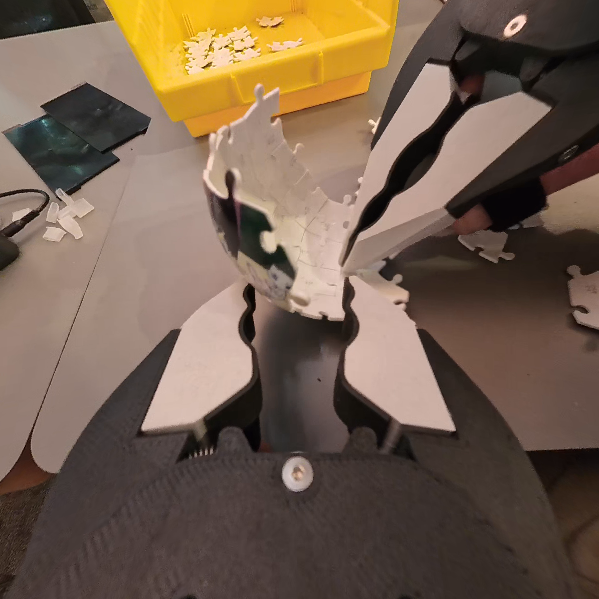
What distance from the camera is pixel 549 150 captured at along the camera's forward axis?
83mm

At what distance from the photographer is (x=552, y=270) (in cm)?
15.2

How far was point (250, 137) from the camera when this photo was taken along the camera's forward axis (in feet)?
0.416

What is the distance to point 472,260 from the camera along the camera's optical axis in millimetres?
161

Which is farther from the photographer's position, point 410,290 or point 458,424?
point 410,290

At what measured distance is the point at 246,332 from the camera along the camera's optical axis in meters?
0.100

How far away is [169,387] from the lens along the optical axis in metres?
0.070

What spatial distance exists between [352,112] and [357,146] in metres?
0.054

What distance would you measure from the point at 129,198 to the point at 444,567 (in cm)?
29.1

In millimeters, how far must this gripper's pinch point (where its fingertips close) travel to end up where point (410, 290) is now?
71

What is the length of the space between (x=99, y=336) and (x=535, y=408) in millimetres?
252

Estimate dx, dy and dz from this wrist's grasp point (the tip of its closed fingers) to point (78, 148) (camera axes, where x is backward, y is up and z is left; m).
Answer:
(-0.150, 0.166, 0.257)

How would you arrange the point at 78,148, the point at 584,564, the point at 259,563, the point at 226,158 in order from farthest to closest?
the point at 78,148, the point at 584,564, the point at 226,158, the point at 259,563

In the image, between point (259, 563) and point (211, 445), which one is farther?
point (211, 445)

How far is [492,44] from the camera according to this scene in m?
0.097

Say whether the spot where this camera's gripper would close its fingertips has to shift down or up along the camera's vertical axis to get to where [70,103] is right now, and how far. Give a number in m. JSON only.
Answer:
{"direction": "up", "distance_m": 0.258}

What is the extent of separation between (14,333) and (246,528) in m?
0.251

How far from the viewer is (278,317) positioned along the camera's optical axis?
0.519ft

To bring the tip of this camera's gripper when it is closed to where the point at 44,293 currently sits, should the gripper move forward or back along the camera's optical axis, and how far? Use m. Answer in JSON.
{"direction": "forward", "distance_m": 0.059}

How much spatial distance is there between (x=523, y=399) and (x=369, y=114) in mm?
262

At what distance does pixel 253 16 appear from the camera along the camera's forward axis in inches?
14.54

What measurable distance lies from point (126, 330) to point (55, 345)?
62 millimetres

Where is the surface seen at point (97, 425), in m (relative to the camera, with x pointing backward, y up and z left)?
(-0.061, -0.030, 0.049)

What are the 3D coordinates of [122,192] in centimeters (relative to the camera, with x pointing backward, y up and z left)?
(-25.0, 10.6, 17.6)

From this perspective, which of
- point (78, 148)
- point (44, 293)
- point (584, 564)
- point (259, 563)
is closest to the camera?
point (259, 563)

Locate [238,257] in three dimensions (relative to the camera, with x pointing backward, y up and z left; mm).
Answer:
(-80, 13, 19)
